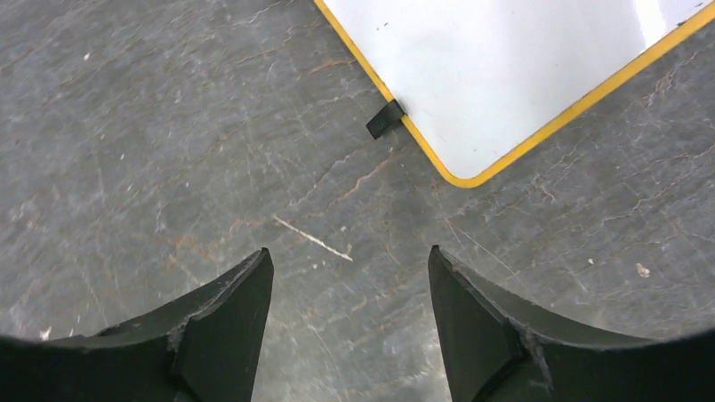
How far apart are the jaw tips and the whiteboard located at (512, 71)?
around 5.6 in
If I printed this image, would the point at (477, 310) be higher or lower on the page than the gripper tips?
lower
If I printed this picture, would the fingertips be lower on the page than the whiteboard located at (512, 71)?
yes
